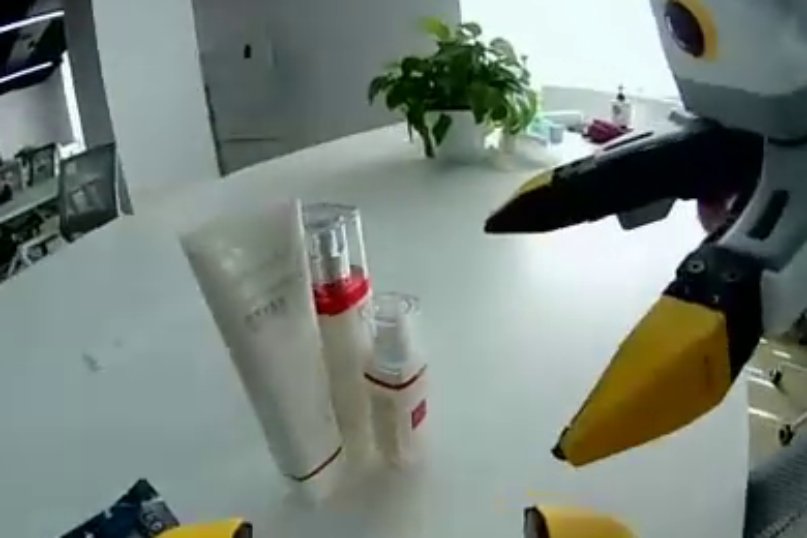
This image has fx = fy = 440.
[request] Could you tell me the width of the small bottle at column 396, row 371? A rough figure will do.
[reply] 3 centimeters.
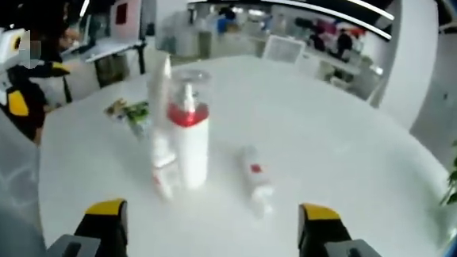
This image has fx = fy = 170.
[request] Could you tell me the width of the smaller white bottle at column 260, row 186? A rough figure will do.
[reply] 3 centimeters.
